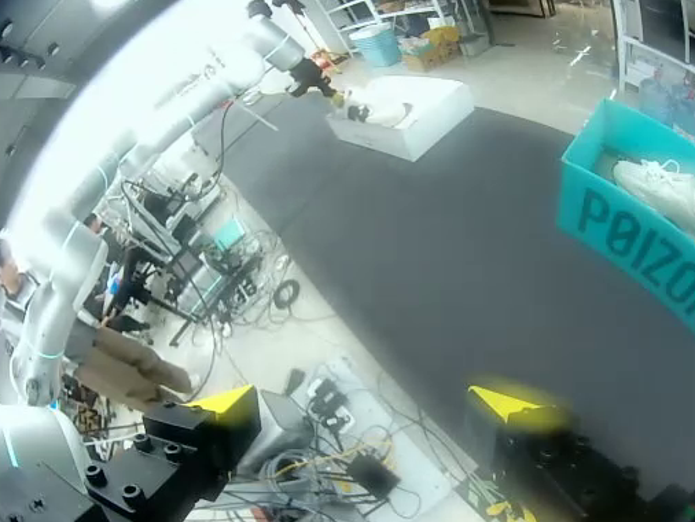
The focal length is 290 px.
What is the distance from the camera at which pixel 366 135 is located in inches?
31.16

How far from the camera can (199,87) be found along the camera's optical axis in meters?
0.596

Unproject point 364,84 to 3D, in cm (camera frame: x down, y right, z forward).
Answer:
(-223.8, 18.0, 317.5)

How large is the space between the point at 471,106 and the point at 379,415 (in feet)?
3.731

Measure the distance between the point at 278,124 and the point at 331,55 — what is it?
4.114 meters

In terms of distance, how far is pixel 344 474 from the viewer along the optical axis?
91.9cm

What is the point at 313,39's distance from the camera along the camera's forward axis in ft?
12.943

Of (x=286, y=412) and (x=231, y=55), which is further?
(x=286, y=412)

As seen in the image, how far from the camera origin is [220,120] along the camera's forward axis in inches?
100.25

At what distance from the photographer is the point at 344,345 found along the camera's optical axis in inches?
54.82

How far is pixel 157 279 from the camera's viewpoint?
114.00 inches

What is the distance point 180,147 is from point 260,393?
4.010 metres

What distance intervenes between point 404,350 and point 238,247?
6.582 feet

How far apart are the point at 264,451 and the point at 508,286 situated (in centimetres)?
108.0

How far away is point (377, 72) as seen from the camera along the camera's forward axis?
3263mm

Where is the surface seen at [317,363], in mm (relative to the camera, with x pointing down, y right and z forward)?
(517, -155, 1407)

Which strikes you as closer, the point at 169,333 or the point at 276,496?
the point at 276,496

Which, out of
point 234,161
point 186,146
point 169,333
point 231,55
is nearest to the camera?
point 231,55

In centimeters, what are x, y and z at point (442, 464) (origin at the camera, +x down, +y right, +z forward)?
(75.7, 35.0, 84.3)

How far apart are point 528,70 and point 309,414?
331.2cm

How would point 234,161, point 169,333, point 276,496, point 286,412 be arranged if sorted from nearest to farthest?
1. point 276,496
2. point 286,412
3. point 234,161
4. point 169,333

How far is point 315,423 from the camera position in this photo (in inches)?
43.09
